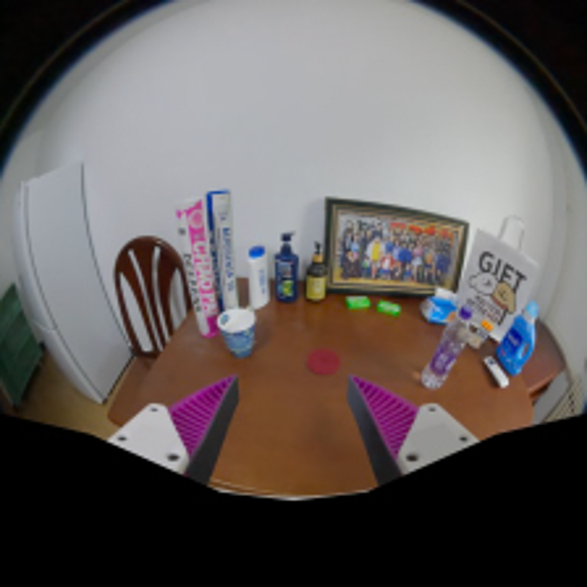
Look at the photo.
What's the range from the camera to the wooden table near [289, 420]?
about 16.7 inches
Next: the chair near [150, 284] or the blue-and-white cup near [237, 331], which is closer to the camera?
the blue-and-white cup
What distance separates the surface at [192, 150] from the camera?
about 26.7 inches
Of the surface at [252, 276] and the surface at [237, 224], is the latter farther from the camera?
yes
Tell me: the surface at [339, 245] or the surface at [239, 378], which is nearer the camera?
the surface at [239, 378]
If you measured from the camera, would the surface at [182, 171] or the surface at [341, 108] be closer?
the surface at [341, 108]
